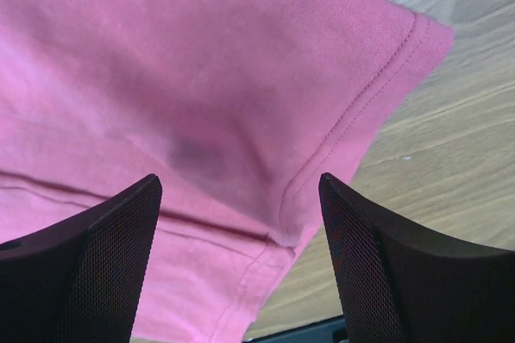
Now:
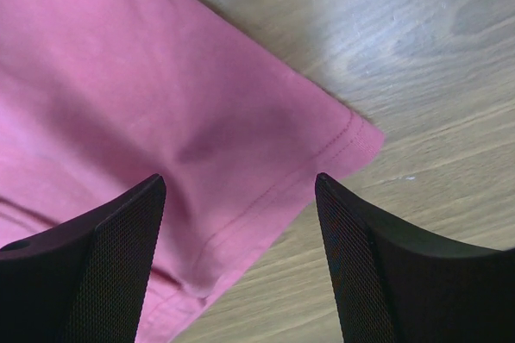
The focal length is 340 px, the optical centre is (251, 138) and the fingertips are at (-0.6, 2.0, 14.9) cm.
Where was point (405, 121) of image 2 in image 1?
[403, 105]
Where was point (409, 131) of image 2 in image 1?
[407, 114]
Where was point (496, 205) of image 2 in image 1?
[482, 182]
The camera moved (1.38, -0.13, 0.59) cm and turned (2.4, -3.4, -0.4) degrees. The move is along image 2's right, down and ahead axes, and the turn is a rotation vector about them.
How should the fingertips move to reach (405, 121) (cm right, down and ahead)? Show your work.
In image 1: (403, 105)
Lens distortion: small
Corrected for the turn = (403, 105) rotated by (-2.4, 3.4, 0.4) degrees = (428, 120)
Disparity in x = 428 − 405 = 23 px
Pixels from centre = 428 − 251 = 177 px
Depth = (focal length × move right − pixels from centre × move ahead) ÷ disparity = (340 × 1.38 − 177 × 0.59) ÷ 23 = (469.2 − 104.43) ÷ 23 = 364.77 ÷ 23 = 15.9 cm
Right of the camera = (x − centre x) × depth ÷ focal length = (405 − 251) × 15.9 ÷ 340 = 7.2 cm
Down from the camera = (y − centre y) × depth ÷ focal length = (121 − 138) × 15.9 ÷ 340 = -0.8 cm
From the fingertips = (right, down, depth) − fingertips = (7.2, -0.8, 15.9) − (-0.6, 2.0, 14.9) = (7.8, -2.8, 1.0) cm
Would the fingertips close on that exact spot? no
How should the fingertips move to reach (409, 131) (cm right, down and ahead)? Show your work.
In image 1: (407, 114)
Lens distortion: small
Corrected for the turn = (407, 114) rotated by (-2.4, 3.4, 0.4) degrees = (432, 129)
Disparity in x = 432 − 409 = 23 px
Pixels from centre = 432 − 251 = 181 px
Depth = (focal length × move right − pixels from centre × move ahead) ÷ disparity = (340 × 1.38 − 181 × 0.59) ÷ 23 = (469.2 − 106.79) ÷ 23 = 362.41 ÷ 23 = 15.8 cm
Right of the camera = (x − centre x) × depth ÷ focal length = (409 − 251) × 15.8 ÷ 340 = 7.3 cm
Down from the camera = (y − centre y) × depth ÷ focal length = (131 − 138) × 15.8 ÷ 340 = -0.3 cm
From the fingertips = (right, down, depth) − fingertips = (7.3, -0.3, 15.8) − (-0.6, 2.0, 14.9) = (7.9, -2.3, 0.9) cm
Would the fingertips close on that exact spot? no
